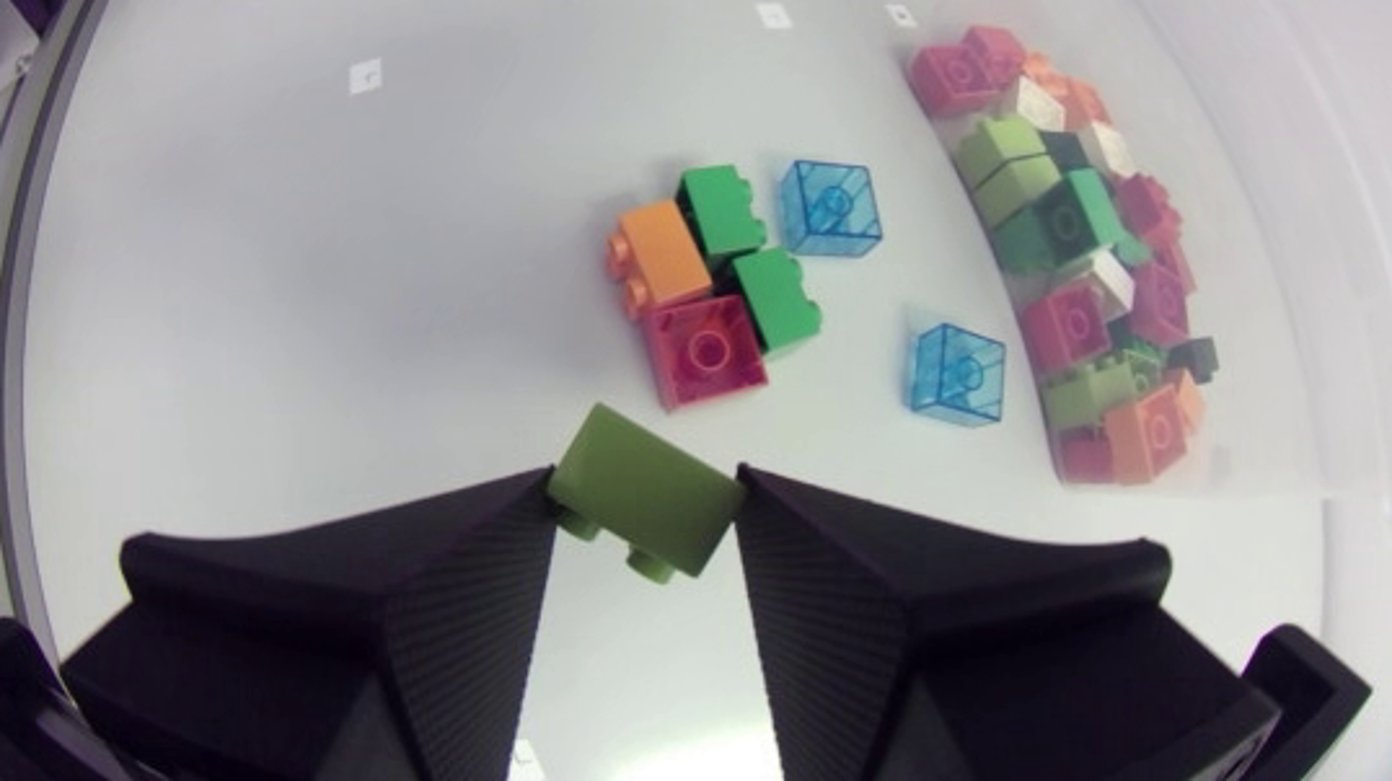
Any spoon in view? No
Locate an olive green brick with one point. (650, 484)
